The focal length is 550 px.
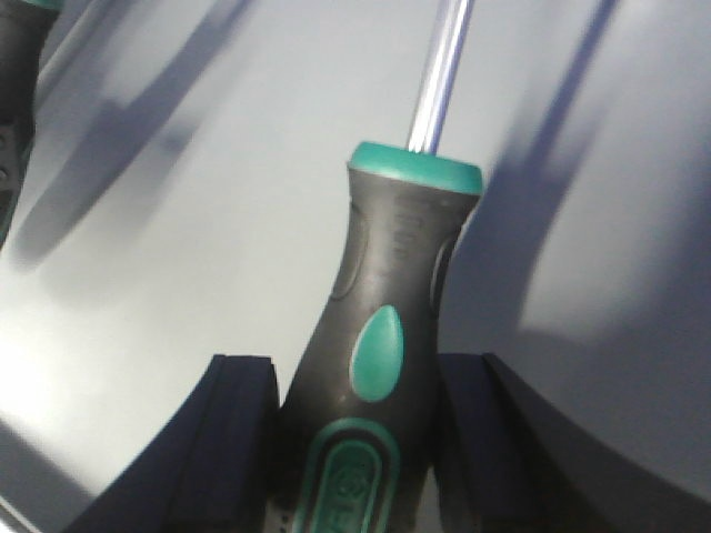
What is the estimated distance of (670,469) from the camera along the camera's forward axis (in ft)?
0.445

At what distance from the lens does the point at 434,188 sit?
9.6 centimetres

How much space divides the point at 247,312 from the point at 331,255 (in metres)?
0.036

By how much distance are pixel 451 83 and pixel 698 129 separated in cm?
10.3

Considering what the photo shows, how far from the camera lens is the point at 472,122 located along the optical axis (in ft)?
0.613

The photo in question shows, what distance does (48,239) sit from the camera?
23.6 cm

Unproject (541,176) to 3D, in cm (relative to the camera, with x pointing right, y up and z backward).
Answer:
(5.9, 2.4, -17.4)

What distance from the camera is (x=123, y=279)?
21.4cm

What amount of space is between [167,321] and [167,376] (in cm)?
2.0

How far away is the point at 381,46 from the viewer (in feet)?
0.680

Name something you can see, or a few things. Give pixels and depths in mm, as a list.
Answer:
- tray (201, 167): 220 mm

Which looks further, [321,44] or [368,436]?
[321,44]

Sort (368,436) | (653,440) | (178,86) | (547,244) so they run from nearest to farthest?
(368,436)
(653,440)
(547,244)
(178,86)

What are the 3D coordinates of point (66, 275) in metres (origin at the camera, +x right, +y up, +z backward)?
(-0.118, -0.010, -0.224)

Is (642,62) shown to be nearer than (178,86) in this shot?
Yes

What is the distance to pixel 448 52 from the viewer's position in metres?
0.105

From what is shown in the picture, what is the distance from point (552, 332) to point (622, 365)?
1.9cm

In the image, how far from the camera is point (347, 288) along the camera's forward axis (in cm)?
9.9
